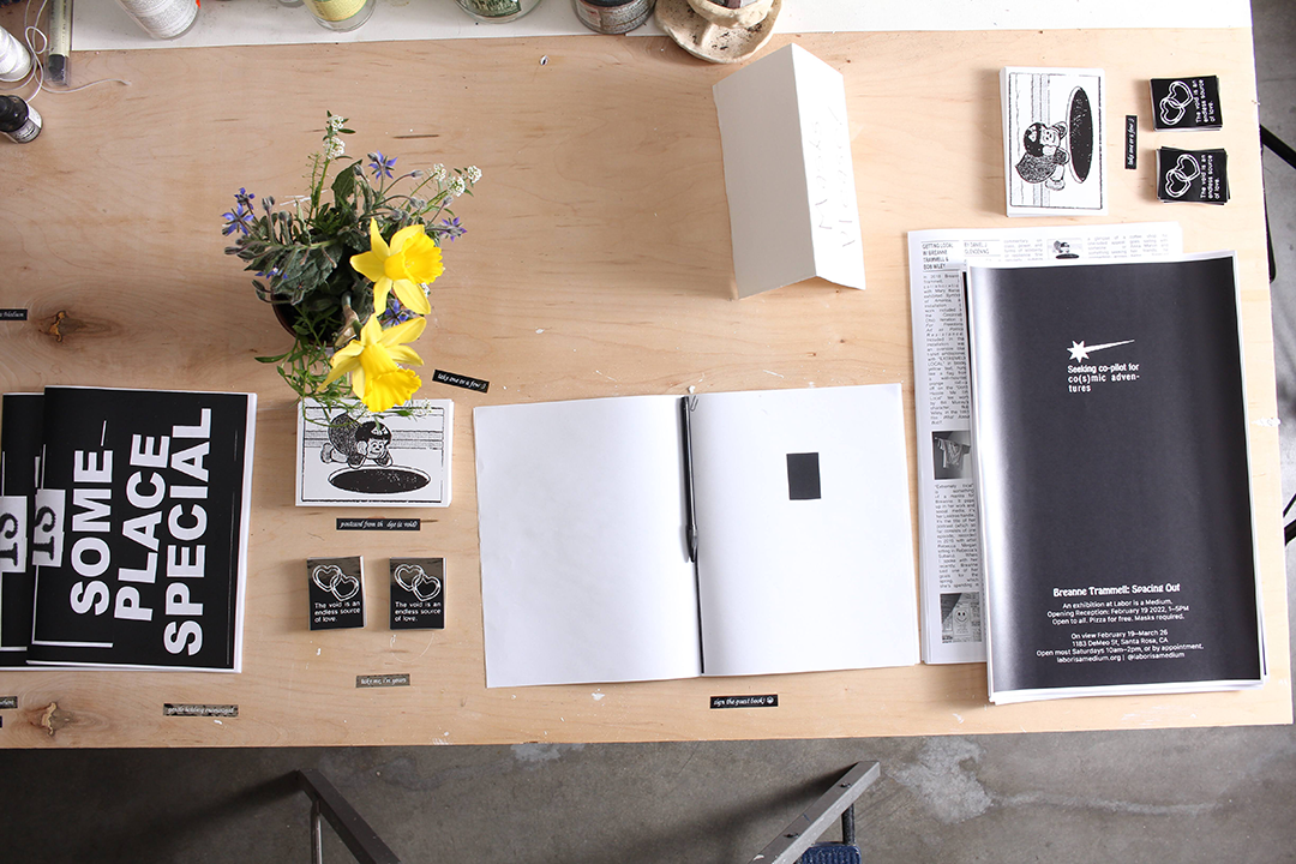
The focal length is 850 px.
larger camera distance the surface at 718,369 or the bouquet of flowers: The surface at 718,369
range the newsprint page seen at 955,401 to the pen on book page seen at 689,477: 27.7 cm
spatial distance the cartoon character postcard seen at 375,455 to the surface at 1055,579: 67.6 cm
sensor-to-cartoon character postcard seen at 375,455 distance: 83.3 cm
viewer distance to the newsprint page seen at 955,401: 84.7 cm
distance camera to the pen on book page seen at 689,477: 83.7 cm
